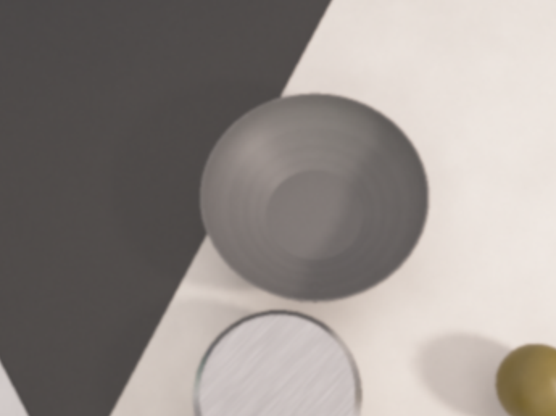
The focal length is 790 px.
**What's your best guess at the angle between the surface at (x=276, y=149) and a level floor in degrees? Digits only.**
37

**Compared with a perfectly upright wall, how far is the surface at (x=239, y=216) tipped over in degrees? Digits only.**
54

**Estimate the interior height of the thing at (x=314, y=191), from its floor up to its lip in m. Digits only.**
0.032

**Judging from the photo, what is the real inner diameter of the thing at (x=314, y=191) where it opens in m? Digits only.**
0.124

